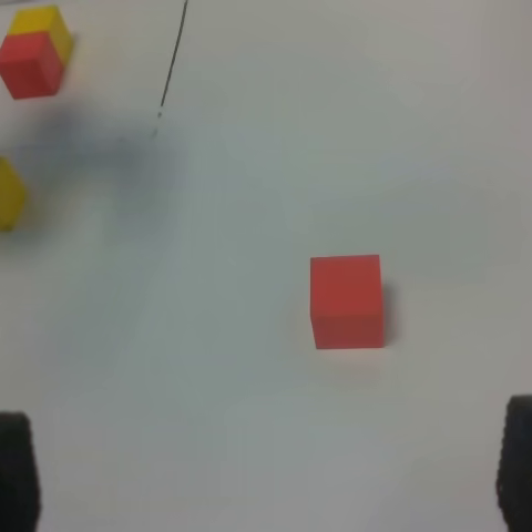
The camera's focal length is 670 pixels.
From the fingertips, the distance to the red cube @ column 346, row 300 comes to 26 cm.
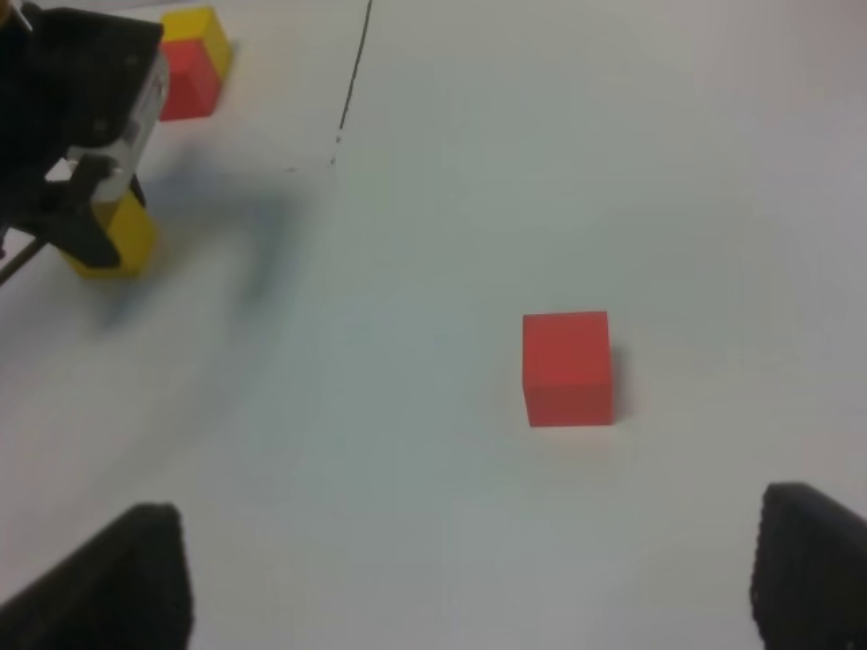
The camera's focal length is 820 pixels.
From the fingertips, the distance to the red cube @ column 568, row 367 comes to 26 cm.
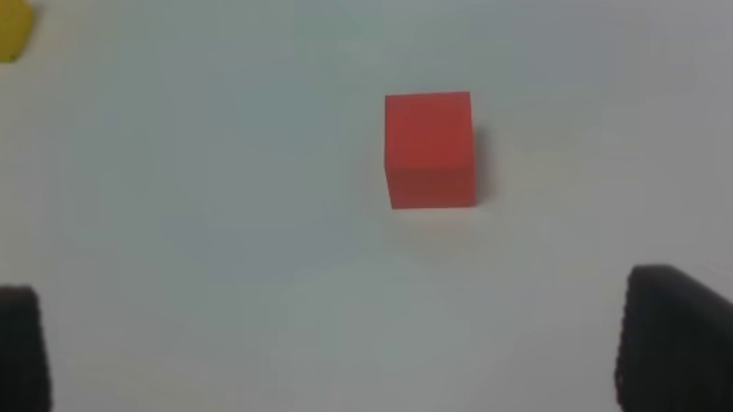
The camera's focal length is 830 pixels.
From the fingertips, the distance to the red block @ column 430, row 151 comes to 26 cm.
